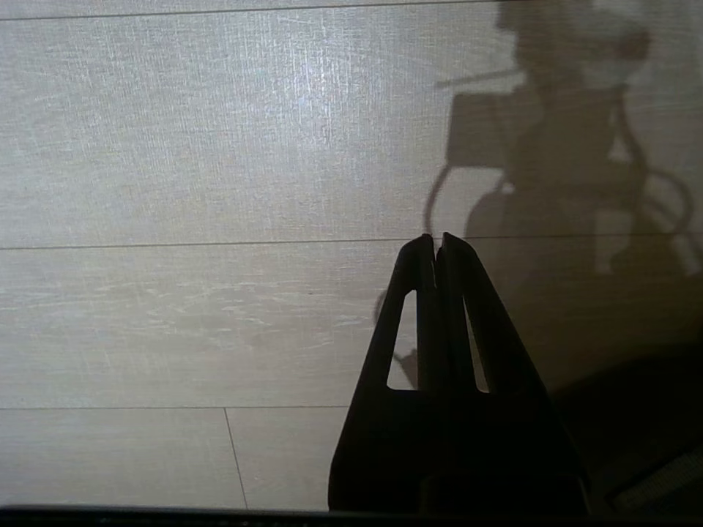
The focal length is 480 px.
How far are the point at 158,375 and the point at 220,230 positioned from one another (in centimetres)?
19.3

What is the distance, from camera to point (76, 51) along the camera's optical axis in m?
0.41

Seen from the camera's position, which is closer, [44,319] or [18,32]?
[18,32]

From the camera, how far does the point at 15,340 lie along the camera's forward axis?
54.3 cm

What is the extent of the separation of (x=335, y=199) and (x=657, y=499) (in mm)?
329

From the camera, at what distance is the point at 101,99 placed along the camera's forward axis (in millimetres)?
424

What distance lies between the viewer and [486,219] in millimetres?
428

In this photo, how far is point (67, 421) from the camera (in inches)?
23.03

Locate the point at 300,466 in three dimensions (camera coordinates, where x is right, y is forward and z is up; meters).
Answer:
(-0.059, 0.575, -0.242)

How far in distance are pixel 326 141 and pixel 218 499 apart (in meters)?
0.47

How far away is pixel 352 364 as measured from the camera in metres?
0.50

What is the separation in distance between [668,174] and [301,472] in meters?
0.51

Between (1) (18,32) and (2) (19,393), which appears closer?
(1) (18,32)

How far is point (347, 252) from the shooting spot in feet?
1.49

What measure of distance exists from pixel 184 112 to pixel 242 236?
11.7cm

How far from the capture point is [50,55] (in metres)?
0.42

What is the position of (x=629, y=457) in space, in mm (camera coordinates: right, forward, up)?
(192, 312, -134)

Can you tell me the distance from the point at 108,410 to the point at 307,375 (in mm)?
242

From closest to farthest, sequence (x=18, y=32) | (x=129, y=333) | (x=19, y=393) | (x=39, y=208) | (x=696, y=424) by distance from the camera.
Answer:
(x=696, y=424), (x=18, y=32), (x=39, y=208), (x=129, y=333), (x=19, y=393)

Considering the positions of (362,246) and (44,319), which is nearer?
(362,246)

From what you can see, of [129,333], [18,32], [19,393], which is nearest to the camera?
[18,32]

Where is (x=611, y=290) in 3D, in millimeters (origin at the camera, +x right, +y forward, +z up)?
(252, 442, -26)

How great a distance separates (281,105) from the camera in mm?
408
